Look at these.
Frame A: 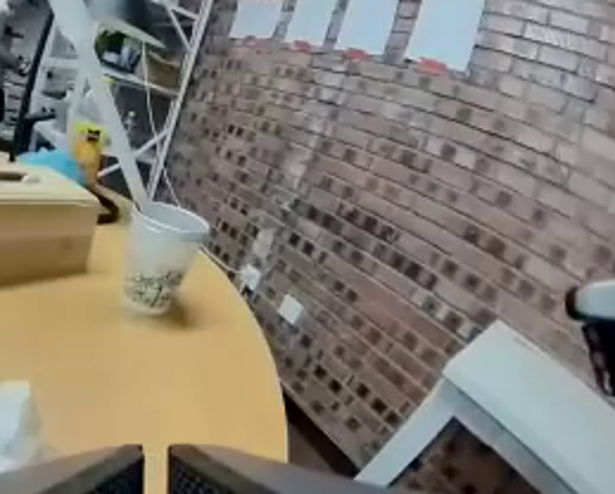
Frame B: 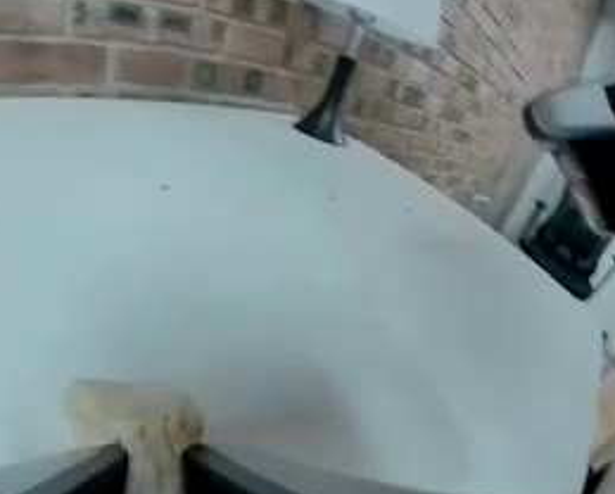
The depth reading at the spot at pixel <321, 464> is 14 cm.
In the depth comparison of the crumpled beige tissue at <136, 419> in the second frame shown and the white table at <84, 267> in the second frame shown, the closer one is the crumpled beige tissue.
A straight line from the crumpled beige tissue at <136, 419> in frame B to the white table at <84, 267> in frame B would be 10 cm long.
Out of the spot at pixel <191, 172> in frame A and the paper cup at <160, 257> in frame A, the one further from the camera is the spot at pixel <191, 172> in frame A.
